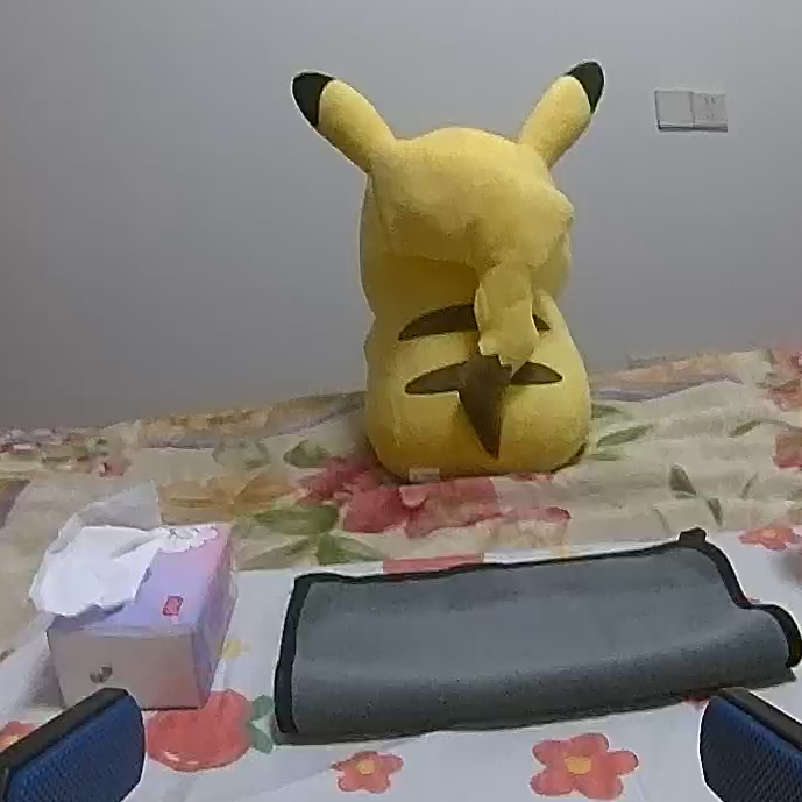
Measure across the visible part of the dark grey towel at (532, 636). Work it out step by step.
Actual size ~ 29.5 cm
Edges: (277, 665), (781, 609)
Size in the image = sqrt((781 - 277)**2 + (665 - 609)**2) = 507 px
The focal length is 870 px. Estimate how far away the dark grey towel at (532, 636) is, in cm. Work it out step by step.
Distance = focal length * actual size / size in the image = 870 * 29.5 / 507 = 50.6 cm
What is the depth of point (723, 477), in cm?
82.6
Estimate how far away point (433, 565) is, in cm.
65.6
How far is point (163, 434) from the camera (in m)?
1.06
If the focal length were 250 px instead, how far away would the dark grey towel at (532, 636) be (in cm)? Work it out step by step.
Distance = focal length * actual size / size in the image = 250 * 29.5 / 507 = 14.5 cm
